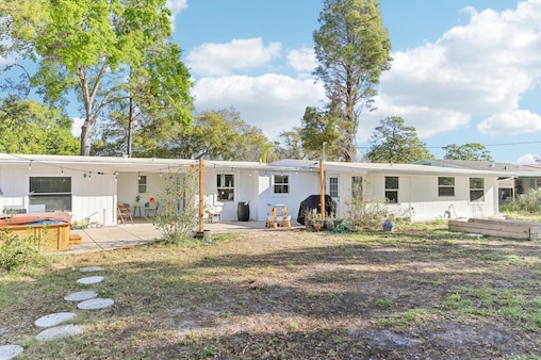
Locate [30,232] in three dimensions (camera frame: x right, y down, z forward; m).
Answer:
(-4.79, 1.05, 7.01)

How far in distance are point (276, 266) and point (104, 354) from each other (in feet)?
13.1

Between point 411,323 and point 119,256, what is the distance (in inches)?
237

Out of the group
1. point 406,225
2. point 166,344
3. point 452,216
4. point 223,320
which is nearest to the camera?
point 166,344

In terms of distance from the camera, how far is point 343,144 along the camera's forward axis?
25.2 metres

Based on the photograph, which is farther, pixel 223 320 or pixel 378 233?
pixel 378 233

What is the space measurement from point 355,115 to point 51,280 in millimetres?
22543

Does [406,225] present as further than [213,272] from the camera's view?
Yes

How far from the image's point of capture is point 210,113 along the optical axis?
85.6ft

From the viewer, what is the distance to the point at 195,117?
2655 cm

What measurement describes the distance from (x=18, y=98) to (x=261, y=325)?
22.1 m

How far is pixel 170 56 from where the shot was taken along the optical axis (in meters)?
22.8

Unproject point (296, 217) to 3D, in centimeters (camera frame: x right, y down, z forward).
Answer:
(106, 156, 1500)

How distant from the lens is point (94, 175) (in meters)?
12.3

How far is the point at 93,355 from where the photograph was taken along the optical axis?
320 centimetres

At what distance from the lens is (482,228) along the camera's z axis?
451 inches

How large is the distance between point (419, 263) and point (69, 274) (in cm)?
650

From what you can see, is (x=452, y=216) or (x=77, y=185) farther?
(x=452, y=216)

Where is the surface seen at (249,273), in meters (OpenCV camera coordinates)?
(-0.37, 1.63, 6.32)

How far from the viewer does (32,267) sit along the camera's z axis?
639cm

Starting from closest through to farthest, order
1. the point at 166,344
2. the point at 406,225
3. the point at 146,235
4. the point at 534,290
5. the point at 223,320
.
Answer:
the point at 166,344, the point at 223,320, the point at 534,290, the point at 146,235, the point at 406,225

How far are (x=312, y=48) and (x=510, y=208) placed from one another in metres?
15.9

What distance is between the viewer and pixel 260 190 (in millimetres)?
14797
